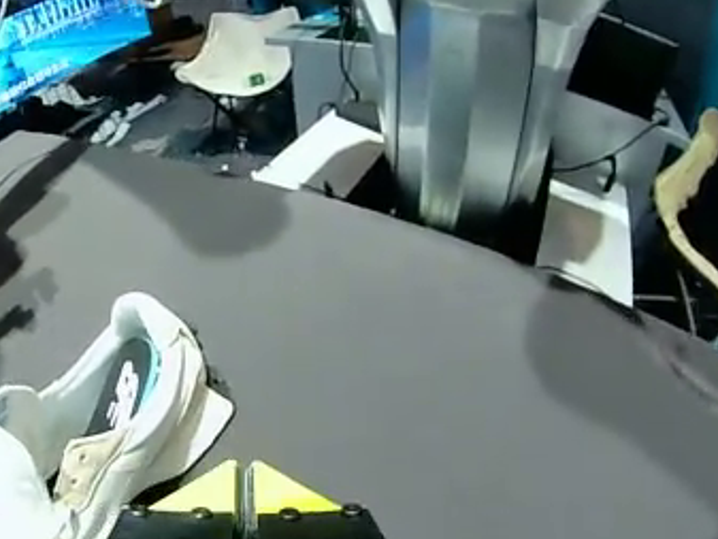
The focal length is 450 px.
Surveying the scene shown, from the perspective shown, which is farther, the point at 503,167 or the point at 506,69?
the point at 503,167

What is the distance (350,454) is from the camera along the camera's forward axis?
0.315m

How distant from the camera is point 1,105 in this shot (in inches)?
72.29

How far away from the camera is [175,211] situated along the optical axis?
52.3cm

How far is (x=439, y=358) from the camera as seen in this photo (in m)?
0.381

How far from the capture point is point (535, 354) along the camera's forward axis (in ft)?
1.263

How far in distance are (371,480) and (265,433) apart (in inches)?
3.53

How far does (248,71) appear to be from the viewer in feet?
6.648

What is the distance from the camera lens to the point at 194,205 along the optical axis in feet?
1.743

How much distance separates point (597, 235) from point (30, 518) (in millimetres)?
1000

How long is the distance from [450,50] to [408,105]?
0.169 m

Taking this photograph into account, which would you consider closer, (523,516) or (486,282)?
(523,516)

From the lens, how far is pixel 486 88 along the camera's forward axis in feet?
2.142

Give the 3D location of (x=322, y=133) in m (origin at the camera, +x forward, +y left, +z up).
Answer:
(1.125, 0.084, 0.351)

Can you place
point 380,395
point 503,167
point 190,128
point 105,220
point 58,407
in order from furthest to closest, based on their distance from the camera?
point 190,128 → point 503,167 → point 105,220 → point 380,395 → point 58,407

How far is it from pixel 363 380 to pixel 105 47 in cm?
302.9

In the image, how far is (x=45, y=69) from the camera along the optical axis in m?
2.037

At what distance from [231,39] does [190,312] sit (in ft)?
6.687

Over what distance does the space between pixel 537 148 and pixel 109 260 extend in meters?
0.716

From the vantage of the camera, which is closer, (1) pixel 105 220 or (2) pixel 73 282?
(2) pixel 73 282

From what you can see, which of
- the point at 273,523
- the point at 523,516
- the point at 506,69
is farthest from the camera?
the point at 506,69

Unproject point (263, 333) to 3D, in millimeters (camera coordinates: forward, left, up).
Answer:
(394, 85, -57)

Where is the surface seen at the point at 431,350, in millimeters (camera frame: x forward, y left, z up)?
(387, -64, -69)
